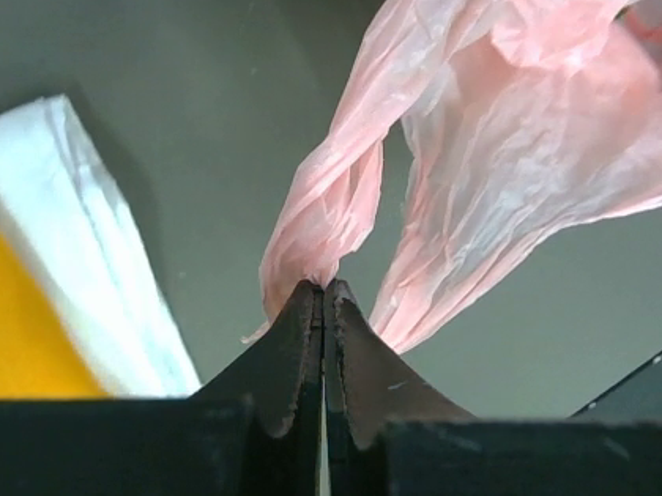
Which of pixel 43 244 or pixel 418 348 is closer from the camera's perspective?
pixel 43 244

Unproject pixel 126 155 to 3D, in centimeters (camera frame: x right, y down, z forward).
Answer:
(-8.6, -3.9, 25.7)

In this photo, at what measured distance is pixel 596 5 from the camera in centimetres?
19.6

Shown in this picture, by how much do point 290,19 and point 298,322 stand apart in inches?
7.57

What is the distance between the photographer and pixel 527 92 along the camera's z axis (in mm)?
206

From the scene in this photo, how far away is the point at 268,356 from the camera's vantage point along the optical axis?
0.099 m

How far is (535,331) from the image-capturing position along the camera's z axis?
1.142 ft

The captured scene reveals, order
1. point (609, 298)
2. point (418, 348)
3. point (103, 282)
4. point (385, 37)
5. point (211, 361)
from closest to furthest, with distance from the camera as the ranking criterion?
point (385, 37)
point (103, 282)
point (211, 361)
point (418, 348)
point (609, 298)

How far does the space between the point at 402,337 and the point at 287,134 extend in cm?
13.3

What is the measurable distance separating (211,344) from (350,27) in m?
0.159

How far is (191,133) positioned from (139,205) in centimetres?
3.8

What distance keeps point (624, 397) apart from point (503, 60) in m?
0.261

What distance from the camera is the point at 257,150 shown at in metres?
0.276

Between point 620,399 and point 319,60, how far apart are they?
271 mm

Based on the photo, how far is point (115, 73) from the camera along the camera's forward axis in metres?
0.249

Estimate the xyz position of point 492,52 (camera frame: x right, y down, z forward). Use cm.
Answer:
(5.4, -6.5, 20.3)

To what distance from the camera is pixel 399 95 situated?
141 mm

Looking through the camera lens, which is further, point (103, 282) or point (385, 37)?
point (103, 282)

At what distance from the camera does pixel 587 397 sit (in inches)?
14.57

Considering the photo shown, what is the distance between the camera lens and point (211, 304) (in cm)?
28.1

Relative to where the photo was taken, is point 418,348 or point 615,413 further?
point 615,413

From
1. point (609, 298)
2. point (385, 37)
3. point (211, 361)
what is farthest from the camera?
point (609, 298)

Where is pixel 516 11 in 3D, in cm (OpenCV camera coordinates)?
(5.8, -7.4, 19.0)
